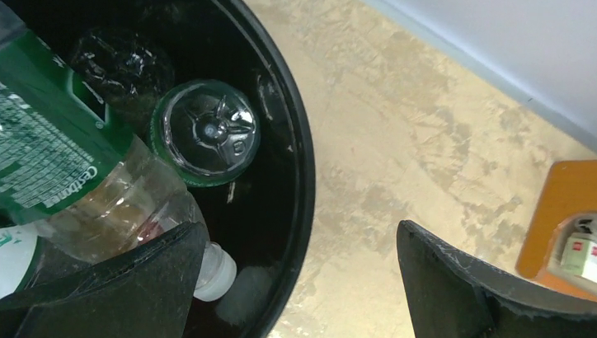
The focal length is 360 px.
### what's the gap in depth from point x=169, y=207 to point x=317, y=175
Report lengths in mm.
275

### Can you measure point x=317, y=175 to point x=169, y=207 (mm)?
289

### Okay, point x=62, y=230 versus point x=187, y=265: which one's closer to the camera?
point x=187, y=265

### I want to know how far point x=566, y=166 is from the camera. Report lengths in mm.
514

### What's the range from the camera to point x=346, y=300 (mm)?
460

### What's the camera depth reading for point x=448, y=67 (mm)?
499

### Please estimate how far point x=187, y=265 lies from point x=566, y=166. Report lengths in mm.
592

